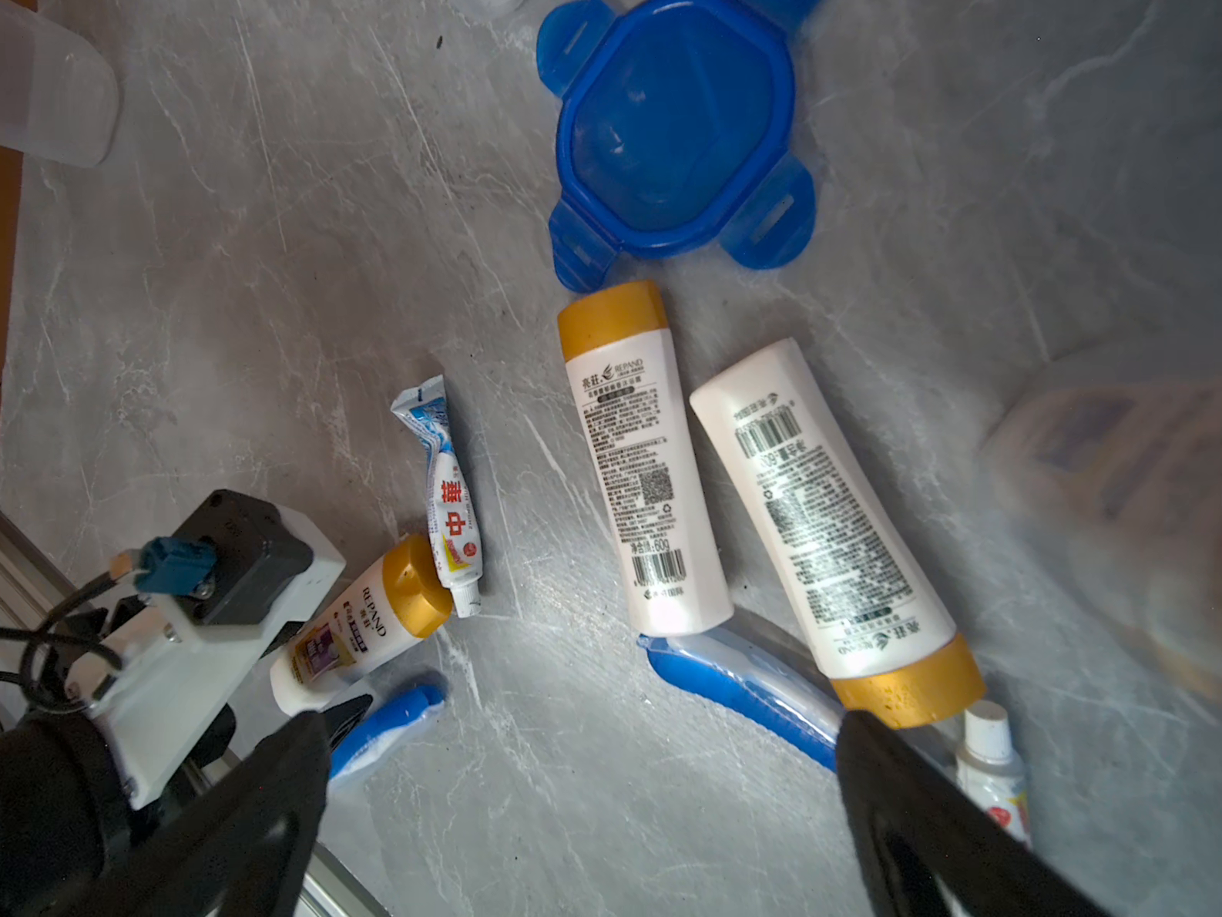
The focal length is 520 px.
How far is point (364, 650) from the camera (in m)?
0.245
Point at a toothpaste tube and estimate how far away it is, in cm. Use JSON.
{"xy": [420, 404], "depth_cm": 22.9}
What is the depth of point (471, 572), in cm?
23.2
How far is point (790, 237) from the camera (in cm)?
17.8
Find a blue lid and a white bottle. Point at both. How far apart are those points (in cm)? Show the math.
Blue lid: at (671, 80), depth ~ 18.5 cm
White bottle: at (615, 324), depth ~ 18.5 cm
Gap across the image ~ 8.3 cm
Depth gap = 18.5 - 18.5 = 0.0 cm
Total distance = sqrt(gap across the image**2 + depth gap**2) = sqrt(8.3**2 + 0.0**2) = 8.3 cm
